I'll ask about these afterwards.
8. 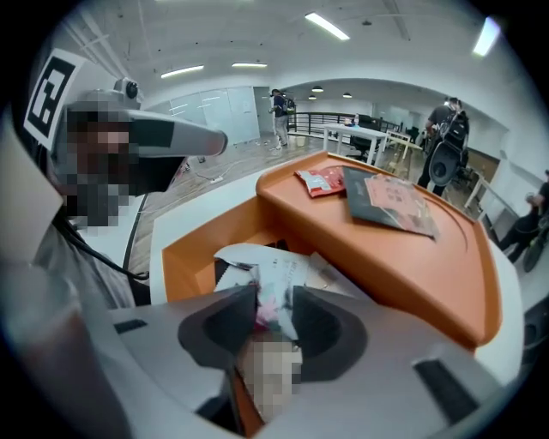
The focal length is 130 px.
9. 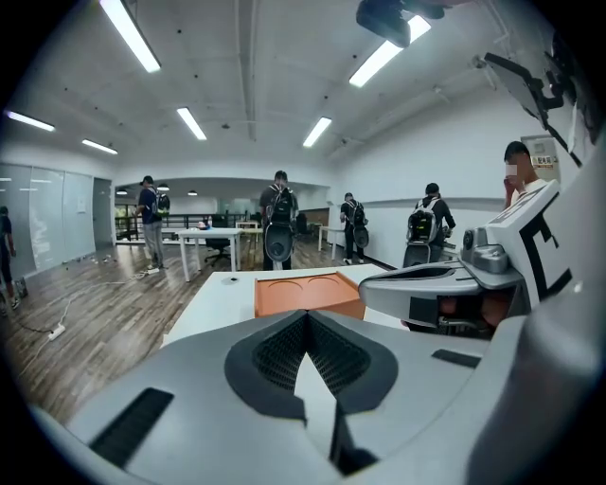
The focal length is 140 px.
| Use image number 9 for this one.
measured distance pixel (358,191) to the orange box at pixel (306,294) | 3.924 m |
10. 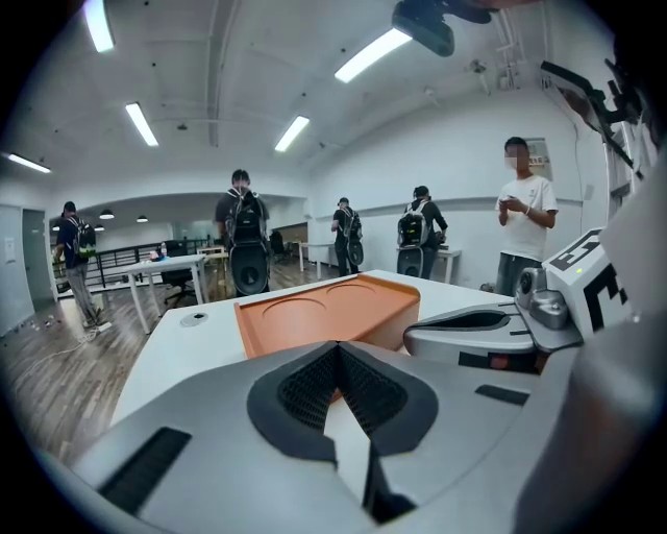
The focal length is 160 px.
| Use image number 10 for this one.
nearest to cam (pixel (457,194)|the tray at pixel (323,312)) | the tray at pixel (323,312) |
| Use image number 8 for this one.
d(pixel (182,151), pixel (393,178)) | 0.203 m |
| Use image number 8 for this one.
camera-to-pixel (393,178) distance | 0.109 m |
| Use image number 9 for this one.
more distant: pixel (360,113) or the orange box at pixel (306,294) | pixel (360,113) |
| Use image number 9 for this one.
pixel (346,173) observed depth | 4.086 m |
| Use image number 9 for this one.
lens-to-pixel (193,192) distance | 4.226 m |
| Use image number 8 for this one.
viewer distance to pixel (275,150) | 3.317 m |
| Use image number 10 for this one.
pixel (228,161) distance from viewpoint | 3.090 m |
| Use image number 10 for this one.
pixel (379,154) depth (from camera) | 2.680 m |
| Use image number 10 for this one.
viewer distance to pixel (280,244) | 5.130 m |
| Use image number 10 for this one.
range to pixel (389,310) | 0.192 m |
